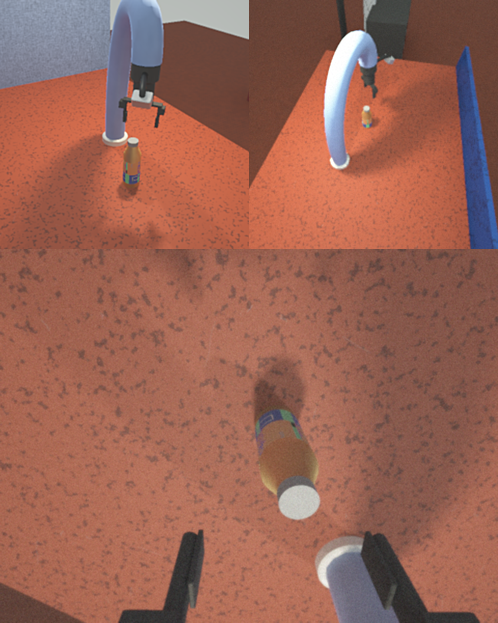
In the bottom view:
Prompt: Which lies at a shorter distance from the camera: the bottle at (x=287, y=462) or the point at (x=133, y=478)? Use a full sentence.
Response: Out of the bottle at (x=287, y=462) and the point at (x=133, y=478), closest to the camera is the bottle at (x=287, y=462).

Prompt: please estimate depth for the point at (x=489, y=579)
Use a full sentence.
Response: The distance from the camera to the point at (x=489, y=579) comes out to 18.8 inches.

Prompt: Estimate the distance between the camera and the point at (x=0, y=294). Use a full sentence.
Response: In this image, the depth of the point at (x=0, y=294) is roughly 11.6 inches.

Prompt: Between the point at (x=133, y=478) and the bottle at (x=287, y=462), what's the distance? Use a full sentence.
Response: The straight-line distance between the point at (x=133, y=478) and the bottle at (x=287, y=462) is 8.9 inches.

